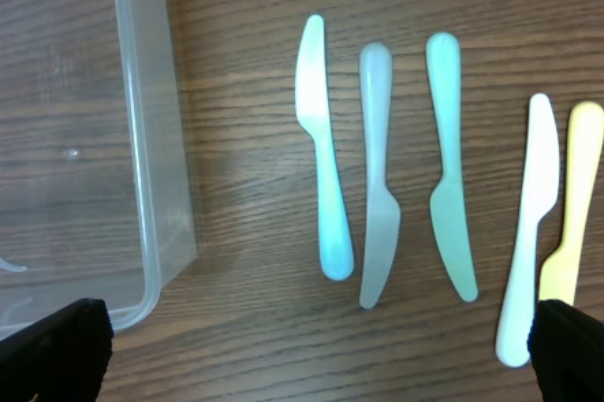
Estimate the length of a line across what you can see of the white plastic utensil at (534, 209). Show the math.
Real size ~ 17.4 cm
Edges: (512, 367), (550, 101)
Size in pixels = sqrt((550 - 512)**2 + (367 - 101)**2) = 269 px
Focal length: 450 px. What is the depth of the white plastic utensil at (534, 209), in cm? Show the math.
Distance from the camera = focal length * real size / size in pixels = 450 * 17.4 / 269 = 29.1 cm
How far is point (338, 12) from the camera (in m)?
0.301
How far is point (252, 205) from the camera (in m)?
0.301
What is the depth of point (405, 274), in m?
0.293
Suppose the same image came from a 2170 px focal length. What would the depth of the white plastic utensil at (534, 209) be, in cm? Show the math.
Distance from the camera = focal length * real size / size in pixels = 2170 * 17.4 / 269 = 140.4 cm
